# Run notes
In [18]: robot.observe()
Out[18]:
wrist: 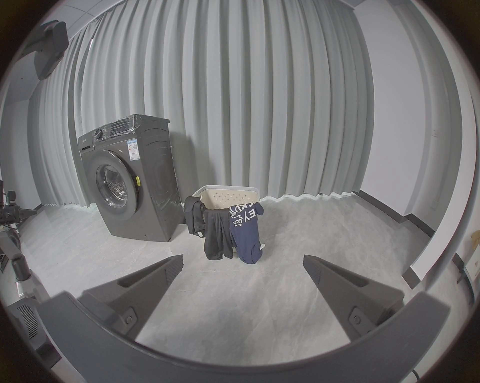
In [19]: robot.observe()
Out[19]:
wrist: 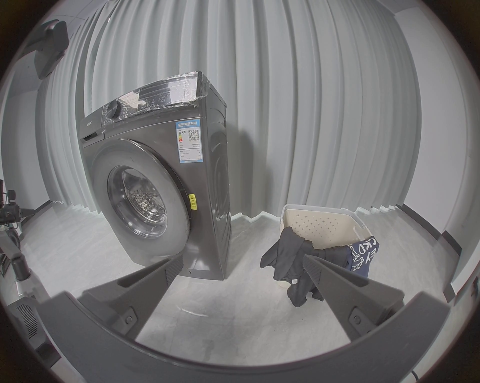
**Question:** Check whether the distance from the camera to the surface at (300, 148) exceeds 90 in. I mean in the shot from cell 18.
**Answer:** no

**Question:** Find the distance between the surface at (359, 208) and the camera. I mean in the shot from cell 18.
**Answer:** roughly 45.2 in

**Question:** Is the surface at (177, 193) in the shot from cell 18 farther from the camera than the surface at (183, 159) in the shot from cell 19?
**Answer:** yes

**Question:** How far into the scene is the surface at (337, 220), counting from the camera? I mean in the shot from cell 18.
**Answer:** roughly 39.4 in

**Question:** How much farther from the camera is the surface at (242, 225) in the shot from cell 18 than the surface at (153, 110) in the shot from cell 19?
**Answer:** 13.2 in

